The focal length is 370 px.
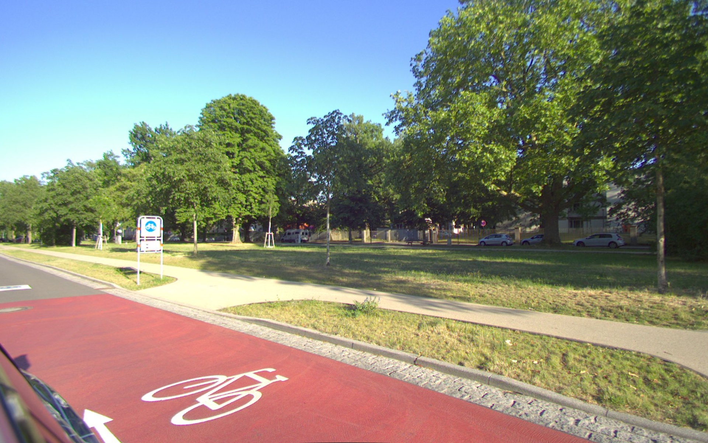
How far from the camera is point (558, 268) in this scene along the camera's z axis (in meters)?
12.8

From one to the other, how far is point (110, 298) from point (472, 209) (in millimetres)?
52037

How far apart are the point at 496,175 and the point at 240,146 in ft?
115

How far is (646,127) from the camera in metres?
7.44

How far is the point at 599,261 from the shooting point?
49.0 feet

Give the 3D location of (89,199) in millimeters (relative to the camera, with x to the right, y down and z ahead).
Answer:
(-28536, -2204, 40501)

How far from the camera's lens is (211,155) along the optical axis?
2027 cm

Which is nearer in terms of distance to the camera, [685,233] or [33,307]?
[33,307]

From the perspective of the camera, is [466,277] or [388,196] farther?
[388,196]

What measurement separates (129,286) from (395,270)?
879 cm

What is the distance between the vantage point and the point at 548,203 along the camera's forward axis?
28221 millimetres

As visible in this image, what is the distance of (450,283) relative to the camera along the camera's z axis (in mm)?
9392

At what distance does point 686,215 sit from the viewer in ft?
46.5

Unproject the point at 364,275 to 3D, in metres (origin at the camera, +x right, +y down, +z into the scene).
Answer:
(0.52, 1.69, 11.53)

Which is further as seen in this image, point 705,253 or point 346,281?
point 705,253

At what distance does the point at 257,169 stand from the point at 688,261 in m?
40.3

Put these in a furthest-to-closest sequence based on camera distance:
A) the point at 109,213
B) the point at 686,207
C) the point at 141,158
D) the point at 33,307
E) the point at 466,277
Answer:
the point at 141,158
the point at 109,213
the point at 686,207
the point at 466,277
the point at 33,307

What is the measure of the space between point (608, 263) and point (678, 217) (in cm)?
340

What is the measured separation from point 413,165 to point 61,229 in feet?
163

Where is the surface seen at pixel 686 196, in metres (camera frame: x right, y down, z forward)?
(13.17, -0.90, 14.32)

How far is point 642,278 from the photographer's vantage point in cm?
958

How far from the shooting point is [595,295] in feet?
24.8

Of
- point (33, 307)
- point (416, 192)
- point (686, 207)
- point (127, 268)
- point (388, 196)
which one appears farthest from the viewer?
point (388, 196)
